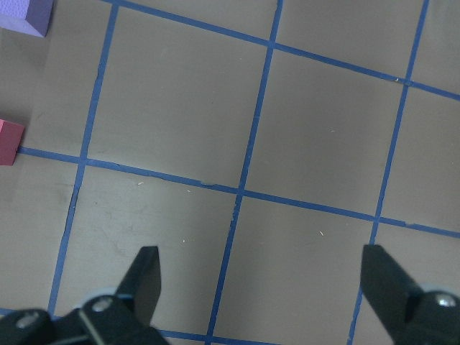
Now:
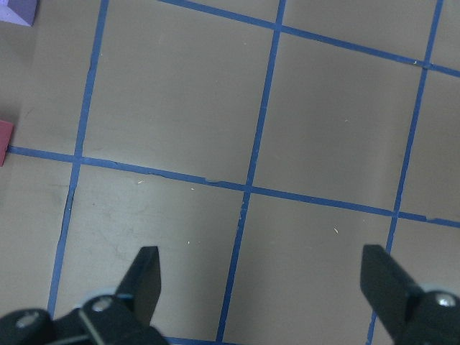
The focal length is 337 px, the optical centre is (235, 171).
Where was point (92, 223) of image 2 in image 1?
[94, 221]
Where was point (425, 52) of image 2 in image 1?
[407, 71]
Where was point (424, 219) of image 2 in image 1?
[403, 224]
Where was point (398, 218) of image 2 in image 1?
[379, 223]
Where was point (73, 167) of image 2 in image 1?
[78, 167]
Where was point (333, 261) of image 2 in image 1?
[318, 262]
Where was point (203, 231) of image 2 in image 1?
[198, 230]
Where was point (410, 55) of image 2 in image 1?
[393, 73]
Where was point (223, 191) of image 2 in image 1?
[217, 194]
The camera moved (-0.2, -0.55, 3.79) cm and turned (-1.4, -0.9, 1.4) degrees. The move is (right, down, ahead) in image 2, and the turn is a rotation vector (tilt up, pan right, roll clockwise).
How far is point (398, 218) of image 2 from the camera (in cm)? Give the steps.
Match in image 1: (379, 223)
Lens distortion: small
With the camera's turn undone = (379, 223) rotated by (1.4, 0.9, -1.4) degrees = (386, 211)
Disparity in x = 386 − 398 = -12 px
Pixels from centre = 386 − 235 = 151 px
Depth = (focal length × move right − pixels from centre × move ahead) / disparity = (337 × (-0.2) − 151 × 3.79) / (-12) = (-67.4 − 572.29) / (-12) = -639.69 / (-12) = 53.3 cm
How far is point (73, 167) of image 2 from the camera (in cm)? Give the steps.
Match in image 1: (78, 167)
Lens distortion: small
With the camera's turn undone = (78, 167) rotated by (1.4, 0.9, -1.4) degrees = (84, 163)
Disparity in x = 84 − 73 = 11 px
Pixels from centre = 84 − 235 = -151 px
Depth = (focal length × move right − pixels from centre × move ahead) / disparity = (337 × (-0.2) − (-151) × 3.79) / 11 = (-67.4 − (-572.29)) / 11 = 504.89 / 11 = 45.9 cm
